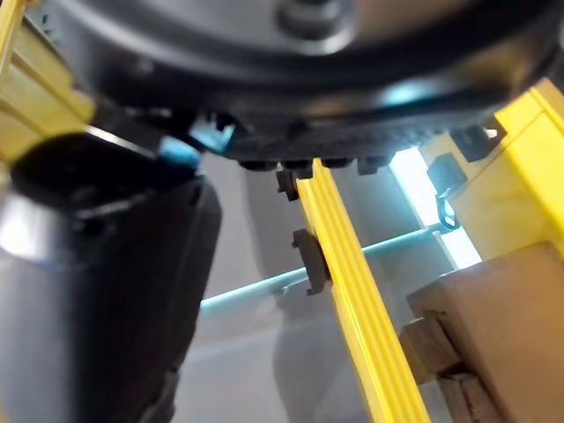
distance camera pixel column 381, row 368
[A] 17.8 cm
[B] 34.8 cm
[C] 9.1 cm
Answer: [B]
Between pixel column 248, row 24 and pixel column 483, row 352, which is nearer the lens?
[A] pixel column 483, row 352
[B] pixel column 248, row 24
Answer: [B]
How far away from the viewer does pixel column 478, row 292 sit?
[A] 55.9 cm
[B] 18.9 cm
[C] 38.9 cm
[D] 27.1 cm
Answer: [A]
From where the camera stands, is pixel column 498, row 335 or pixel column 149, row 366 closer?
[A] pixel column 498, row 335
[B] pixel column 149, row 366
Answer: [B]
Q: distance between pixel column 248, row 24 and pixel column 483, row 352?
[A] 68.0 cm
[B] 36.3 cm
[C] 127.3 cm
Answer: [A]
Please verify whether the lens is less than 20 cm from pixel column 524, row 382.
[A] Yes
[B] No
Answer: [B]
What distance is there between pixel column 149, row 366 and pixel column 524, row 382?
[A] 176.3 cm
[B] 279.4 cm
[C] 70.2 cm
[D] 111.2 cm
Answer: [C]
